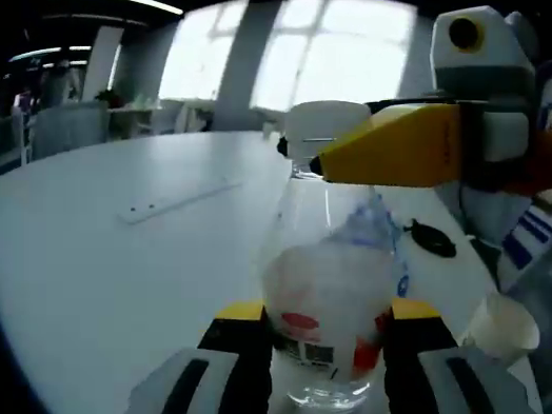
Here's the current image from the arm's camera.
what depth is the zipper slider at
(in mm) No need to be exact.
The camera can't see the zipper slider from here.
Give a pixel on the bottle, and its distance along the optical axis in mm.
<327, 291>, 69 millimeters
